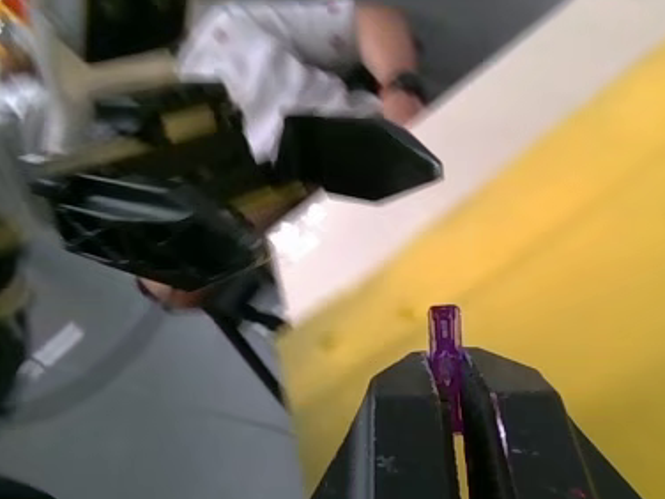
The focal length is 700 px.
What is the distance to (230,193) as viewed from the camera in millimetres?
244

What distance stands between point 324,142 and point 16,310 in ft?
0.716

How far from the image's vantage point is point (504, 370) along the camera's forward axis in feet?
0.276

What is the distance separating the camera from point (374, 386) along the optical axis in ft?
0.260

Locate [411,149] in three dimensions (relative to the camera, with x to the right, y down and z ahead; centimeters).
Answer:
(2.5, -3.2, 22.7)

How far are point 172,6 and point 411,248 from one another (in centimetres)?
30.3

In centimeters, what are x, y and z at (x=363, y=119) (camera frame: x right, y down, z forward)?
(1.1, -4.4, 24.3)

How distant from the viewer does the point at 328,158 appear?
10.01 inches

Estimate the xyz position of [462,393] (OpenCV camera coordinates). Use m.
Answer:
(0.016, 0.018, 0.086)

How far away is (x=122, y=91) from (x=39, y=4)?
3.6cm

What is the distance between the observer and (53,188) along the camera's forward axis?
21.1cm

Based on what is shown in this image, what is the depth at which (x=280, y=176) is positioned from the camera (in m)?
0.258

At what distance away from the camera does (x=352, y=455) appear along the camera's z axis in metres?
0.070

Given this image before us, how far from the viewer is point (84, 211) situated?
8.11 inches

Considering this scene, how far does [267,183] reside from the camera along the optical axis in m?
0.254
